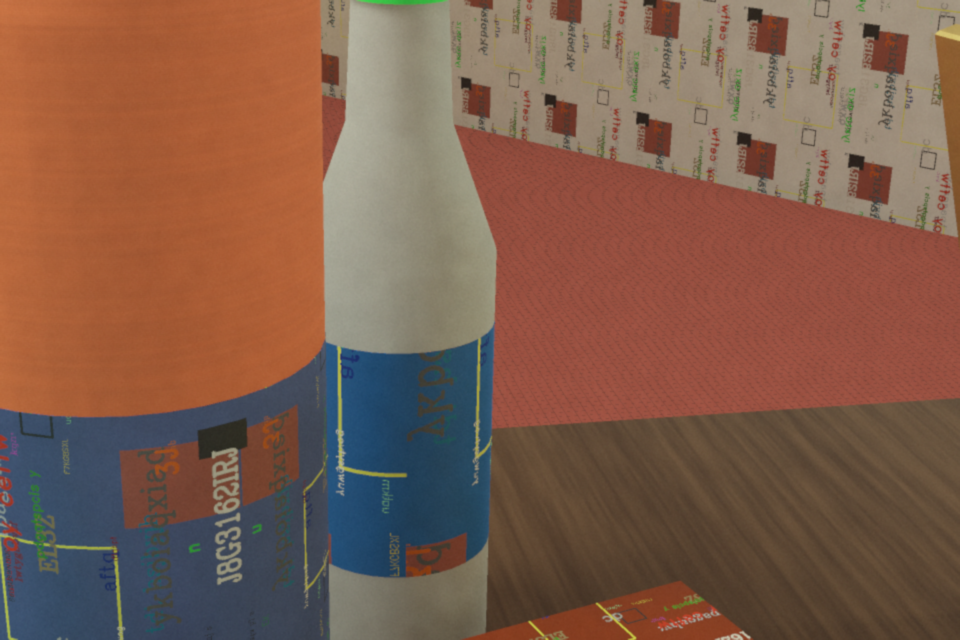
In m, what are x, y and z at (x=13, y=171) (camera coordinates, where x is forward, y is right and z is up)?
(0.279, -0.087, 0.028)

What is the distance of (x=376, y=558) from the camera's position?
18.20 inches

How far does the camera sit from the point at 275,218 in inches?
11.90

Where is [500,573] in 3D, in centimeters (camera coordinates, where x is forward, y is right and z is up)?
(54.7, 0.7, -9.3)

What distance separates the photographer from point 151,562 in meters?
0.309

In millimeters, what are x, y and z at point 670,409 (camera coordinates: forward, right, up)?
(2276, 290, -136)

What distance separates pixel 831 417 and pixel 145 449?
1.469ft

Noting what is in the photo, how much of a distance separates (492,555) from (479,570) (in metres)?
0.076

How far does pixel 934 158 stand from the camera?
3.140m

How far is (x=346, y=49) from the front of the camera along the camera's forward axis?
165.77 inches

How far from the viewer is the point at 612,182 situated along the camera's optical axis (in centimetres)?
349.6

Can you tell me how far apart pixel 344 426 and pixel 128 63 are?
19.5 centimetres

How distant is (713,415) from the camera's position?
2.243 feet

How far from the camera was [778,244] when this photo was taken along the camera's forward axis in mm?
3074

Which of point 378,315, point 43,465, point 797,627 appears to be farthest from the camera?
point 797,627

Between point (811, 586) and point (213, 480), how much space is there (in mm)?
300

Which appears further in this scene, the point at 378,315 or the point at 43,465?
the point at 378,315

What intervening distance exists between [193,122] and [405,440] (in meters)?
0.184

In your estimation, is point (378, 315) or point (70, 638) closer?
point (70, 638)

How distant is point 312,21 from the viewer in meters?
0.304

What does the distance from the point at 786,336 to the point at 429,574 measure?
2.182 meters

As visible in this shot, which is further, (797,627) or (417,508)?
(797,627)

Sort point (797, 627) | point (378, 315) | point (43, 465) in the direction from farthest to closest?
point (797, 627)
point (378, 315)
point (43, 465)
